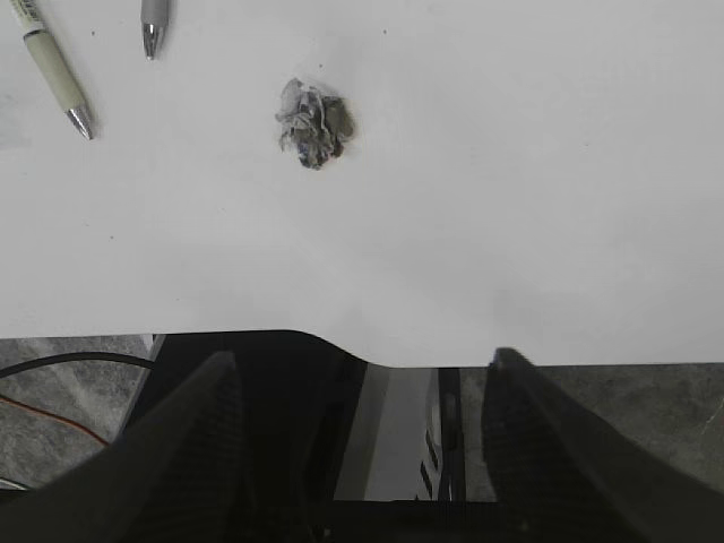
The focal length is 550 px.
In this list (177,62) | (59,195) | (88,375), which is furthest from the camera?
(88,375)

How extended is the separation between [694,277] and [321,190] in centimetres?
18.6

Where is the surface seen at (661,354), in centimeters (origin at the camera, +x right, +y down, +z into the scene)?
(14.9, 5.3, 28.1)

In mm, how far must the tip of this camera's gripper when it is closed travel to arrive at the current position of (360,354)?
187

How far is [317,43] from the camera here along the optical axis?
10.38 inches

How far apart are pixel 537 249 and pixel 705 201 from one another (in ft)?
0.25

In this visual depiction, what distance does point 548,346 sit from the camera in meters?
0.29

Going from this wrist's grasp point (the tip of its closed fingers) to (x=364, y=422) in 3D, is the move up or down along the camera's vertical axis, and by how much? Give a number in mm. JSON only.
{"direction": "down", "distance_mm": 190}

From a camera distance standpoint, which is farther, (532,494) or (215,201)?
(215,201)

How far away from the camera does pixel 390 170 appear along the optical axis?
0.902 ft

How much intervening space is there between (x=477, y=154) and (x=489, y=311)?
0.267 ft

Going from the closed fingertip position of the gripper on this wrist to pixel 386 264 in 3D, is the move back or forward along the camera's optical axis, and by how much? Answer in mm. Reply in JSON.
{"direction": "forward", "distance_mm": 168}

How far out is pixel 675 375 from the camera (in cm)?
101.8

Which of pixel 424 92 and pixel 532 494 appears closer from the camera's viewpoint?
pixel 532 494

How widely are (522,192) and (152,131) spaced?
0.19 m

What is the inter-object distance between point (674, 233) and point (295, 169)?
0.18m

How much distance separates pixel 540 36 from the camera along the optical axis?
0.25 meters

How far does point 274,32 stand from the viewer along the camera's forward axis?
26.5 centimetres

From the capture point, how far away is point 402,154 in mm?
272

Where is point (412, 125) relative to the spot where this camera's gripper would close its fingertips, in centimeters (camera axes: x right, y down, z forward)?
(2.4, -8.6, 14.6)

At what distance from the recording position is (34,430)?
3.983 feet

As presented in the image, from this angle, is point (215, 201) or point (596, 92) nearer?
point (596, 92)

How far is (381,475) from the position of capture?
69.0 centimetres

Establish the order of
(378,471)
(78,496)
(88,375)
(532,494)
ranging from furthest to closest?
(88,375) → (378,471) → (532,494) → (78,496)

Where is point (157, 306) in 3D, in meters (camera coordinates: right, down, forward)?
(-0.116, 0.031, 0.314)

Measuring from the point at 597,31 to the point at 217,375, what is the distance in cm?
22.6

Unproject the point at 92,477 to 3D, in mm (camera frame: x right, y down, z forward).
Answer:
(-36, 30, 73)
